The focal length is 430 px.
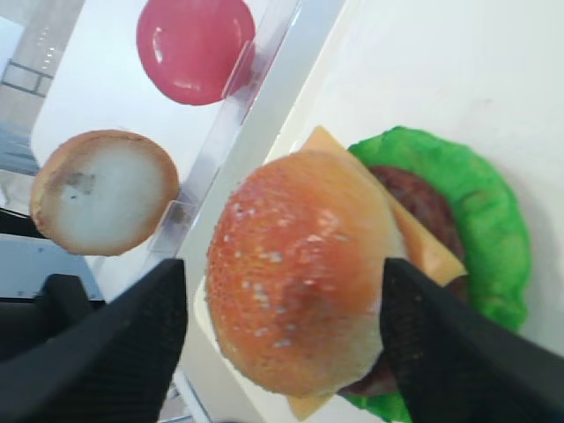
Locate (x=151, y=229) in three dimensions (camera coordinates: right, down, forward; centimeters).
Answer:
(-9.9, 2.3, 32.1)

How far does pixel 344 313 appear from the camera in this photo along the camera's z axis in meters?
0.13

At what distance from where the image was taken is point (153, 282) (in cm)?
10.1

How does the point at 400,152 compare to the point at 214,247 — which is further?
the point at 400,152

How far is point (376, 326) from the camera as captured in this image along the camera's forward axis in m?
0.14

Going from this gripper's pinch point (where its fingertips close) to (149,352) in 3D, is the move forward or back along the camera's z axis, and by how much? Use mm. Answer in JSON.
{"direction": "back", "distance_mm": 30}

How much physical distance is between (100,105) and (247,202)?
0.41 metres

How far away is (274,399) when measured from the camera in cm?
25.0

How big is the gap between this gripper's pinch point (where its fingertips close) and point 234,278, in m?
0.03

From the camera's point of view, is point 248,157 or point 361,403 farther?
point 248,157

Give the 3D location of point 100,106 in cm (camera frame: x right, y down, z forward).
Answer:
(-20.8, -10.4, 49.2)

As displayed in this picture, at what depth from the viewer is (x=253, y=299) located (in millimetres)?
139

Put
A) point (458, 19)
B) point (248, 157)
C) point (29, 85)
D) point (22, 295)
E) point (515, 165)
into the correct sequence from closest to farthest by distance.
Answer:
point (515, 165), point (458, 19), point (248, 157), point (22, 295), point (29, 85)

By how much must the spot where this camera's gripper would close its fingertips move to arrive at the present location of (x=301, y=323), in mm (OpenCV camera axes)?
(6, 14, 11)

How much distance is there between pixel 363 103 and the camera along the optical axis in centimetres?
24.1

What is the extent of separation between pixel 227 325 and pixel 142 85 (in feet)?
1.16

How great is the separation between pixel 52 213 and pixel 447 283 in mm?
242

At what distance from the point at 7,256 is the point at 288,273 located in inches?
34.06

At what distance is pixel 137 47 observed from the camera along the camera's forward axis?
0.26m

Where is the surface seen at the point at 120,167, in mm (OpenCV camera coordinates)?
(-110, -20, 289)

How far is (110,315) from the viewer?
0.09 meters

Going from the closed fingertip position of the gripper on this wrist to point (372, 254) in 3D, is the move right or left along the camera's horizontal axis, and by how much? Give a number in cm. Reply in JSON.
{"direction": "right", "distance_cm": 2.8}

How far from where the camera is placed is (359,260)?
13.4 centimetres

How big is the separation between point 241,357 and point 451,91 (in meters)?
0.15

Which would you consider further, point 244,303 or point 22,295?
point 22,295

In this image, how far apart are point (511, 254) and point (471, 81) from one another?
0.09 meters

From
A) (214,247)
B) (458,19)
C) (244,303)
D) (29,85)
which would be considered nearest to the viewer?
(244,303)
